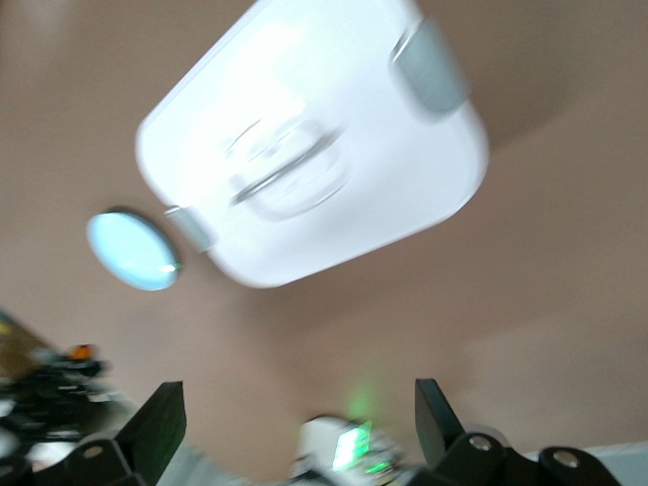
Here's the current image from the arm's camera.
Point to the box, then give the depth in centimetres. column 314, row 141, 36 cm
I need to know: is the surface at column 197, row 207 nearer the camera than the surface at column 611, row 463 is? Yes
